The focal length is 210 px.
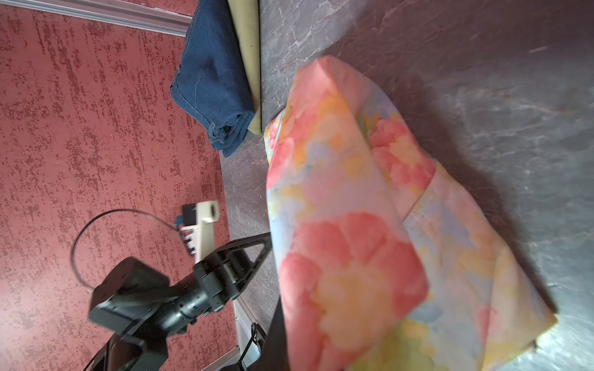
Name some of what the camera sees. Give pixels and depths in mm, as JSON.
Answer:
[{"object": "olive skirt", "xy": [247, 48], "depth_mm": 326}, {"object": "denim skirt", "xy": [212, 80], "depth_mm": 340}]

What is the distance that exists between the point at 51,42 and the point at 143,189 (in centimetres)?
32.8

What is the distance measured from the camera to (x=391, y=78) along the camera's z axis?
17.7 centimetres

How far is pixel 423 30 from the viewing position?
153mm

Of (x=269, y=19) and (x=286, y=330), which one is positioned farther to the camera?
(x=269, y=19)

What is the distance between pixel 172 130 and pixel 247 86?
35.4 centimetres

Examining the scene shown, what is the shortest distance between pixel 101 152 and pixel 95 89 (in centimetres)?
13.2

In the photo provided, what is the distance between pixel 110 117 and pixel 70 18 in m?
0.190

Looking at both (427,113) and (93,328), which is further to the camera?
(93,328)

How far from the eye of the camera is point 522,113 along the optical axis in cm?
12.1

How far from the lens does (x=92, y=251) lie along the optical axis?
508mm

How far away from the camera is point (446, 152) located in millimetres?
155

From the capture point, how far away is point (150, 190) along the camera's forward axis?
0.563m

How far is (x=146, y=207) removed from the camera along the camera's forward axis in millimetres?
563

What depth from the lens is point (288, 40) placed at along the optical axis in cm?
27.3

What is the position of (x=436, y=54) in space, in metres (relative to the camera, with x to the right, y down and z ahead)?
(0.103, -0.085, 0.149)

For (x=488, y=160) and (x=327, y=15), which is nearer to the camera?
(x=488, y=160)

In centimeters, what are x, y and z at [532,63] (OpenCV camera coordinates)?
(13.2, -6.1, 11.5)
